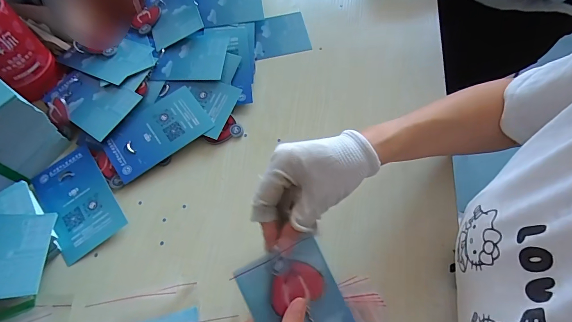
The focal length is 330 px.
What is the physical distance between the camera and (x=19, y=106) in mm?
366

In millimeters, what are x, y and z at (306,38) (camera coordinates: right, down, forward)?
(33, -194, 519)

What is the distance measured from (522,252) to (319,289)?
0.156 meters

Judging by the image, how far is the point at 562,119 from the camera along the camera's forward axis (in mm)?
244

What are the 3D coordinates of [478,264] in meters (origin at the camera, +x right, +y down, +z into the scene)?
(0.149, 0.080, 0.254)

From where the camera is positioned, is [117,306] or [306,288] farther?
[117,306]

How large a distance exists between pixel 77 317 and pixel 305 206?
9.87 inches

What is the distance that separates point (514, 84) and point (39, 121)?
54.1 cm

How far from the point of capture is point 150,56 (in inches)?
19.04

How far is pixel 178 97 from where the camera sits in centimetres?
45.9

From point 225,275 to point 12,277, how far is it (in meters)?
0.199

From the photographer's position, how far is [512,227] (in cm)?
23.2

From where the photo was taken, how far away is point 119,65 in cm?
47.9

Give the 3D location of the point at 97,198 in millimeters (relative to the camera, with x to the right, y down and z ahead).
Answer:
(-231, 45, 402)

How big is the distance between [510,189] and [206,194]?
0.312 m

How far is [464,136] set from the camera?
353 millimetres

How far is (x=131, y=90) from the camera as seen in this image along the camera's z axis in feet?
1.494

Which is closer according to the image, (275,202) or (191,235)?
(275,202)

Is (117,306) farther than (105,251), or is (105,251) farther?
(105,251)

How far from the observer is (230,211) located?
0.395m

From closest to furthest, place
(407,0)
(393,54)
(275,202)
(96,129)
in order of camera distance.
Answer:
(275,202) < (96,129) < (393,54) < (407,0)

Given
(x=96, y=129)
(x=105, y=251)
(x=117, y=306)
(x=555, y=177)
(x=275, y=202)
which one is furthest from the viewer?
(x=96, y=129)

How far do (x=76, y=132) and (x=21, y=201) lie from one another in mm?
134
